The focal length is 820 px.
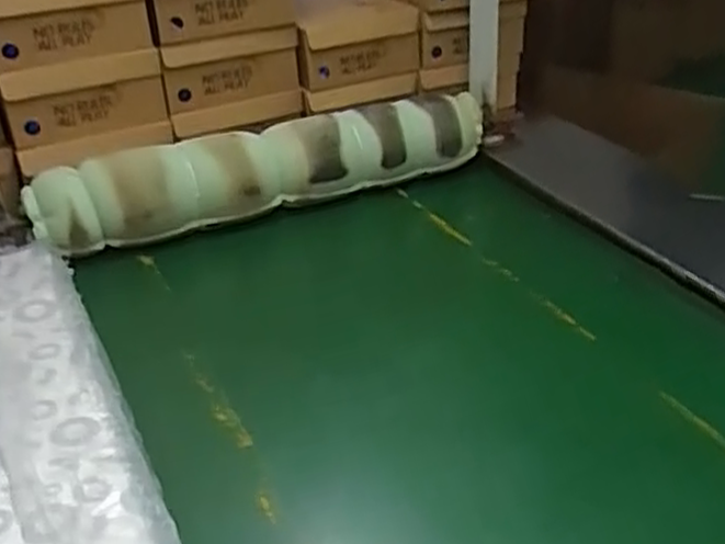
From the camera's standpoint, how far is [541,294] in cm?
117.3

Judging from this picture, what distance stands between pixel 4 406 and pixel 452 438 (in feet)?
1.634

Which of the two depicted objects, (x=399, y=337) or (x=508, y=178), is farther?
(x=508, y=178)

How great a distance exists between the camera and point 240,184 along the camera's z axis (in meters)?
1.379

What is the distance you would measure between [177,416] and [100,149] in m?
0.617

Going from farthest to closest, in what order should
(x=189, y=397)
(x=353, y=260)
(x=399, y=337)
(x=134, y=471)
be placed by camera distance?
1. (x=353, y=260)
2. (x=399, y=337)
3. (x=189, y=397)
4. (x=134, y=471)

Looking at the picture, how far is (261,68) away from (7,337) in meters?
0.730

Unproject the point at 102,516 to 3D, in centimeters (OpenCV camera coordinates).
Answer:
(-23.4, 22.0, 75.0)

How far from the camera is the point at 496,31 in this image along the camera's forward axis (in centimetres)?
166.7

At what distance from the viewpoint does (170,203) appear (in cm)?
136.8

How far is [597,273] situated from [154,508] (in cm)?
66.9

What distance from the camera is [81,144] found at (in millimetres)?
1404

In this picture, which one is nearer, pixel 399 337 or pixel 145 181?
pixel 399 337

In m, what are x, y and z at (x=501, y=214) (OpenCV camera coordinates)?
(0.225, -0.093, 1.313)

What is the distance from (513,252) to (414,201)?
0.880 feet

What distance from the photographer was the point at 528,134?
1.597m

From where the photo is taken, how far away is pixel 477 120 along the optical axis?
1552 millimetres

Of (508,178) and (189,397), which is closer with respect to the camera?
(189,397)

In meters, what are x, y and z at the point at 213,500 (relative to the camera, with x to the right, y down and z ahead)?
(-0.160, 0.246, 0.890)

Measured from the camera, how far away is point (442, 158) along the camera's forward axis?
1.499m

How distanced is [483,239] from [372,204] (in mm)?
261

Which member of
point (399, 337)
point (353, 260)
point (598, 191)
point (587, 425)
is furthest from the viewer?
point (598, 191)

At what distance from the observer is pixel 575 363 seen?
3.277ft
